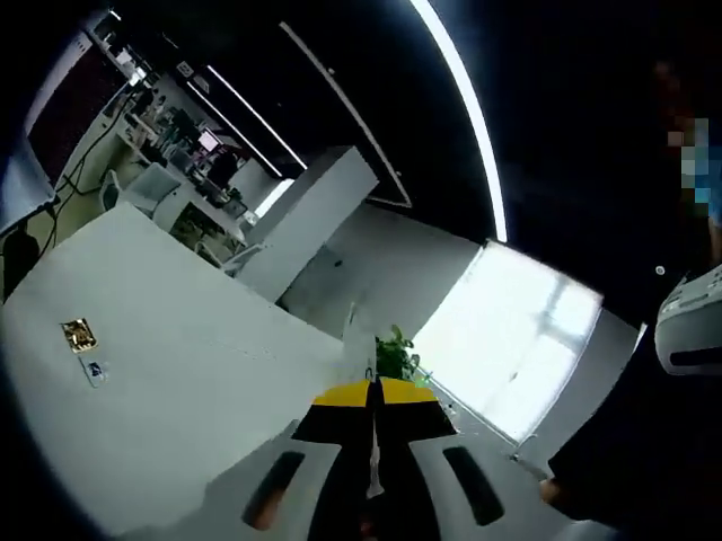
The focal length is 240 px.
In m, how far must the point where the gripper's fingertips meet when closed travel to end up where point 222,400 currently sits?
0.457

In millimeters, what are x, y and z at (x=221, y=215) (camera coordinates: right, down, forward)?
(-1778, -675, 2511)

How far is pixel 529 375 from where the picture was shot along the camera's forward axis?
1.815m

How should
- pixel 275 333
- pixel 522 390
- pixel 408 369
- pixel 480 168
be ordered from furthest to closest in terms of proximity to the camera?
pixel 480 168 > pixel 522 390 > pixel 408 369 > pixel 275 333

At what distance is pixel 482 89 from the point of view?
1372 millimetres

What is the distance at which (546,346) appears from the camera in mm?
1857

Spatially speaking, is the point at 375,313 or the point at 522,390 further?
the point at 375,313

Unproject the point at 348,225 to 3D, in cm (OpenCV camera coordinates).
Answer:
(-32.6, -81.6, 431.9)

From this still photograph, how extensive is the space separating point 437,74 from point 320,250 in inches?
133.54

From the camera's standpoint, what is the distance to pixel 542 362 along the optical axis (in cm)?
180.9

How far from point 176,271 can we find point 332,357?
36.11 inches

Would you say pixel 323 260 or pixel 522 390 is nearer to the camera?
pixel 522 390

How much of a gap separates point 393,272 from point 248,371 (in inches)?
112.11

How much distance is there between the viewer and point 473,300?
257.6cm

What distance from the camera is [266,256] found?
9.447 ft

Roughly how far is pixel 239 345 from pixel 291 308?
338.3 cm

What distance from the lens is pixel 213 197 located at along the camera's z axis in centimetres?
281.5

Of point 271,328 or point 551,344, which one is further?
point 551,344

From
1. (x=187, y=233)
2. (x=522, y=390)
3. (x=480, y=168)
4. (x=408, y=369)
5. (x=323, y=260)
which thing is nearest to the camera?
(x=408, y=369)

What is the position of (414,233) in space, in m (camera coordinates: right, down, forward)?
(0.725, -0.547, 3.484)

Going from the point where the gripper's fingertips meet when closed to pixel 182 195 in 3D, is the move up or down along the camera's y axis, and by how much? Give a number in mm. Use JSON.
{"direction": "up", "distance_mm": 753}

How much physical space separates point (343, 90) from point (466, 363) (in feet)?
10.959

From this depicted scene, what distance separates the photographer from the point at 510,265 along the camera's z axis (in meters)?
2.521

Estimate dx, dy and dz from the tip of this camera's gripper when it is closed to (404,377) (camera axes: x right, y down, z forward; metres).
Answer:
(0.191, 0.470, 0.953)

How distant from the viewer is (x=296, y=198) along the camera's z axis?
2.910m

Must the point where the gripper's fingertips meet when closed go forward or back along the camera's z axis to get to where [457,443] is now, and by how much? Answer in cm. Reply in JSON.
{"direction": "back", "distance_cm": 7.3}

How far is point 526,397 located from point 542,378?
25.0cm
